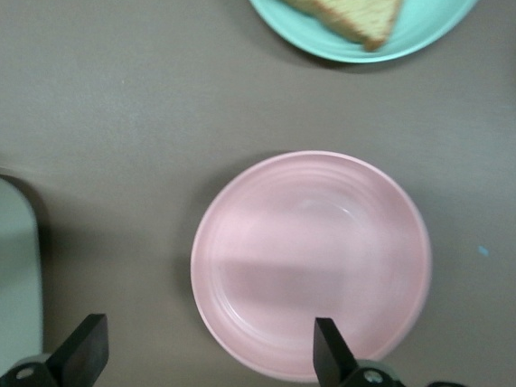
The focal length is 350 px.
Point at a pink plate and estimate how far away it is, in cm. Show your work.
Position in the image: (312, 236)
Edge pixels: (196, 302), (423, 224)
Size in pixels = √((423 − 196)² + (302 − 224)²) = 240 px
True size ≈ 20.1 cm
Distance from the camera = focal length × true size / size in pixels = 350 × 20.1 / 240 = 29.3 cm
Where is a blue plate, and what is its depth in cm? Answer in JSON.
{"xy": [434, 7], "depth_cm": 27.2}
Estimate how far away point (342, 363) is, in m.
0.116
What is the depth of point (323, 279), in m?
0.317
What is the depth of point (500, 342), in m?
0.328
